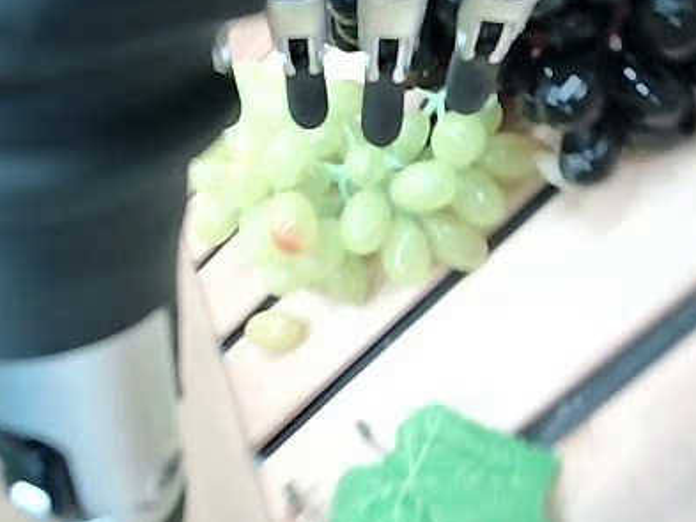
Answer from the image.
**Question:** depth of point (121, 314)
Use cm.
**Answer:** 6.6 cm, roughly.

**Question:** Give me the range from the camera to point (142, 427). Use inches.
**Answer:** Maybe 3.0 in.

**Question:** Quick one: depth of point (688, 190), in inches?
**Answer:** Close to 7.5 in.

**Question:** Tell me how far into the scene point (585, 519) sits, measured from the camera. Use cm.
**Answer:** Approximately 17.2 cm.

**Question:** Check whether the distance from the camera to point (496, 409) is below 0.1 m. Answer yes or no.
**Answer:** no

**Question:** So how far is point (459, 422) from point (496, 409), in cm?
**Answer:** Approximately 1.3 cm.

